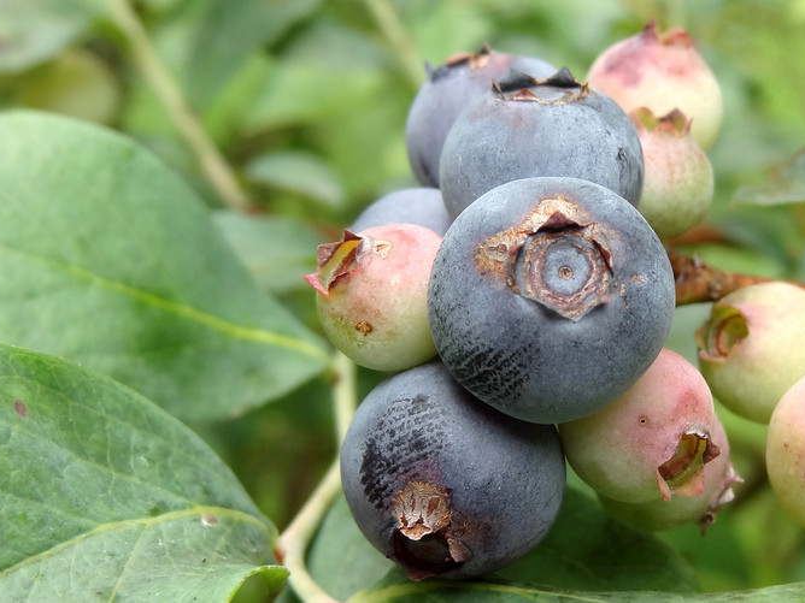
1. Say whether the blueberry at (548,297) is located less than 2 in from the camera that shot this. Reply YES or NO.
NO.
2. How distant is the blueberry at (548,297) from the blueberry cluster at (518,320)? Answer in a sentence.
The distance of the blueberry cluster at (518,320) from the blueberry at (548,297) is about 0.1 in.
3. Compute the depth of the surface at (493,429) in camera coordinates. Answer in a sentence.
From the viewpoint of this photo, the surface at (493,429) is 3.9 in away.
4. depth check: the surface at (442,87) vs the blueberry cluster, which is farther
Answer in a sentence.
Comparing how far the surface at (442,87) and the blueberry cluster are from the camera, the farther is the surface at (442,87).
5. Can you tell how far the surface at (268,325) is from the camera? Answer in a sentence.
The picture puts the surface at (268,325) at a depth of 5.7 in.
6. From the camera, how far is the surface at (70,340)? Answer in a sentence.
The surface at (70,340) has a depth from the camera of 4.9 in.
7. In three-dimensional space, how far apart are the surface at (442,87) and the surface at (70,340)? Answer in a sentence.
The vector from the surface at (442,87) to the surface at (70,340) has a length of 1.6 in.
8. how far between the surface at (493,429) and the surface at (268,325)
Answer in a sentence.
Measured in 3D, the distance from the surface at (493,429) to the surface at (268,325) is 2.1 in.
